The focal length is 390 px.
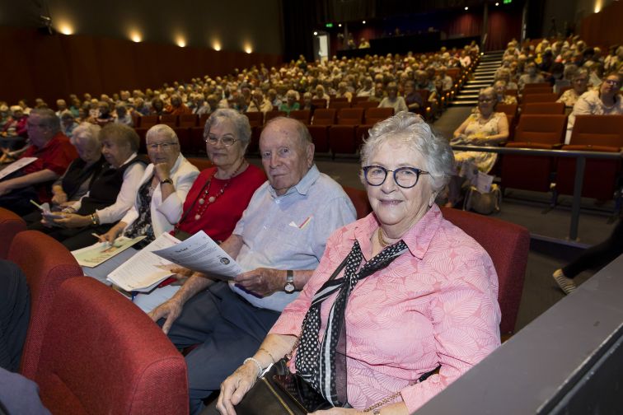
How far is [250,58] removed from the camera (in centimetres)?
2108

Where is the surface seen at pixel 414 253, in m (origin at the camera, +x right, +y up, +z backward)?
(0.28, -0.12, -1.08)

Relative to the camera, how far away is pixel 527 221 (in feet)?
11.9

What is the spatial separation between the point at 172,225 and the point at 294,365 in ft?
4.99

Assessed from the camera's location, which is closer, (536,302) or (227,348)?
(227,348)

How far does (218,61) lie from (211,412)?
2015cm

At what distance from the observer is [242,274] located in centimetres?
148

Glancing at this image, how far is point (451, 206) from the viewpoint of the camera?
3.92 m

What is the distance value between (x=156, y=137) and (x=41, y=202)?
1.99 m

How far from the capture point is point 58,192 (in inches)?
128

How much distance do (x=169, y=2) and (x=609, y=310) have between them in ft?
64.5

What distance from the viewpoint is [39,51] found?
13.1m

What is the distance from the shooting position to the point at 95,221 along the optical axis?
272 centimetres

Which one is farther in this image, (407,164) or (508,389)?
(407,164)

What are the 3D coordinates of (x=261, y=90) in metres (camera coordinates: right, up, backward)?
(-1.42, 3.34, -11.22)

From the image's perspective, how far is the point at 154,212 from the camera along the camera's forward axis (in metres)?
2.43

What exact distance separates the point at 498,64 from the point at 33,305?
52.5 ft

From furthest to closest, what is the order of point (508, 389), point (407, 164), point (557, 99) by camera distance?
point (557, 99) > point (407, 164) > point (508, 389)

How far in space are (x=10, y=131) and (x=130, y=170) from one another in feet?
21.4

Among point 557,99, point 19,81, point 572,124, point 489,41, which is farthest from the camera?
point 489,41

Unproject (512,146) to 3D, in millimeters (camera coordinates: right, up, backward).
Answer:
(2041, 625, -4016)

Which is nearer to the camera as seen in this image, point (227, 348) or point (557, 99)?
point (227, 348)

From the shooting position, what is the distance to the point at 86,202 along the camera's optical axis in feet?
9.47
